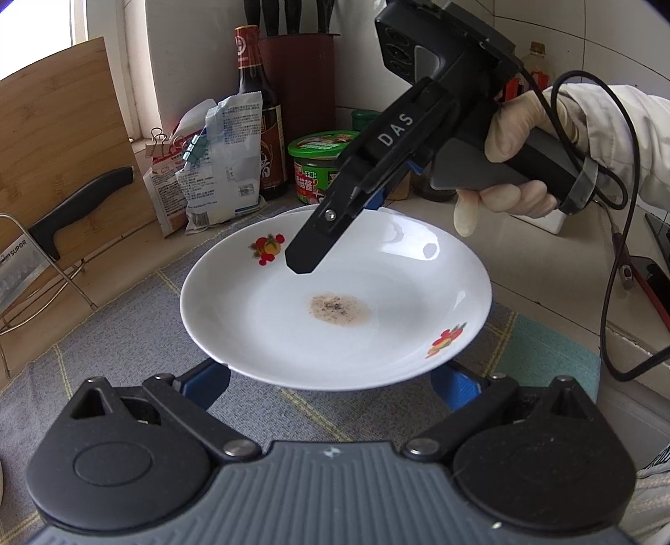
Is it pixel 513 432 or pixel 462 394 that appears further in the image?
pixel 462 394

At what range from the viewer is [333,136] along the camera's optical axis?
390 millimetres

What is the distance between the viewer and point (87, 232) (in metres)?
0.250

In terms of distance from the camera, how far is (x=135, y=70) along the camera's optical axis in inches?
12.72

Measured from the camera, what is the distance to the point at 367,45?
355 mm

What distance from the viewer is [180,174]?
0.323m

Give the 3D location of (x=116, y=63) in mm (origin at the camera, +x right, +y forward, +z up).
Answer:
(-339, 310, 344)

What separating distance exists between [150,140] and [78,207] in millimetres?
223

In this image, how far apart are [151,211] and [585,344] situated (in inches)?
18.45

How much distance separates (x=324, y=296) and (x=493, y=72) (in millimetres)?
176

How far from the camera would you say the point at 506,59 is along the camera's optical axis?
0.364 feet

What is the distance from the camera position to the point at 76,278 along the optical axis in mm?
308

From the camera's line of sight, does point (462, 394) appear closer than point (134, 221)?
Yes

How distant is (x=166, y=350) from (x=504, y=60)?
1.015 feet

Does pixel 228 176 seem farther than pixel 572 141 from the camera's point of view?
Yes

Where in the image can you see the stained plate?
(335, 310)

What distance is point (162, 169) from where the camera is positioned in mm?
341

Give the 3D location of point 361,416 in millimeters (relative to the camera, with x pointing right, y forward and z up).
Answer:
(19, 189, -88)
